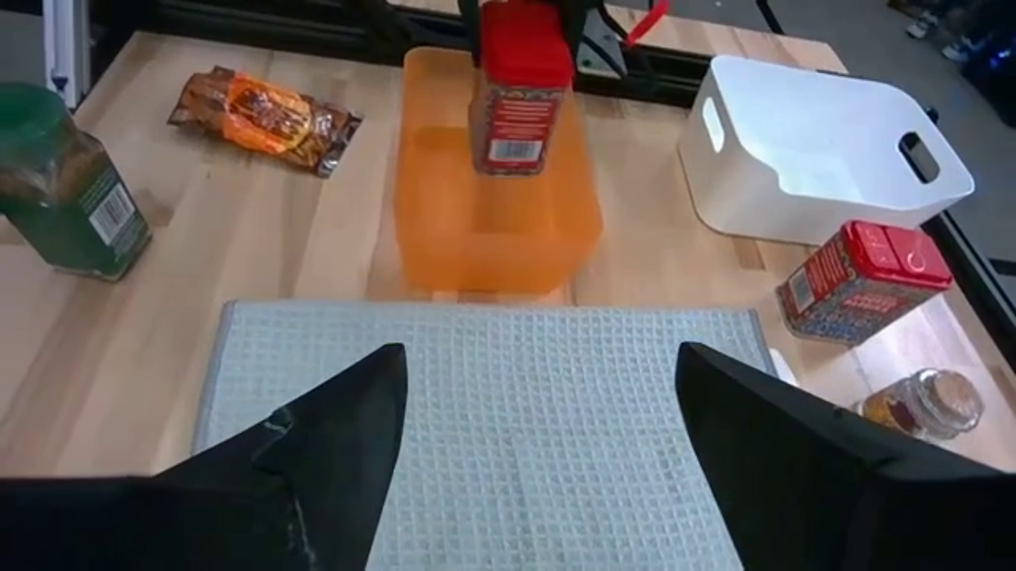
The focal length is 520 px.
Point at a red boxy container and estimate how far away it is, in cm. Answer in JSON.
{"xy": [873, 275], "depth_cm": 32.3}
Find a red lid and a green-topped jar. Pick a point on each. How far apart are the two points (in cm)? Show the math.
Red lid: at (524, 46), depth ~ 27.0 cm
Green-topped jar: at (69, 206), depth ~ 26.2 cm
Offset across the image ~ 24.8 cm
Depth offset = 27.0 - 26.2 = 0.8 cm
Distance = sqrt(offset across the image**2 + depth offset**2) = sqrt(24.8**2 + 0.8**2) = 24.8 cm
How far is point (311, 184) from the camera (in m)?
0.38
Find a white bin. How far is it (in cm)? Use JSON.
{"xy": [799, 135], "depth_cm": 50.0}
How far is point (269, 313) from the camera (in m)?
0.31
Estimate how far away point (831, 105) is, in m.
0.47
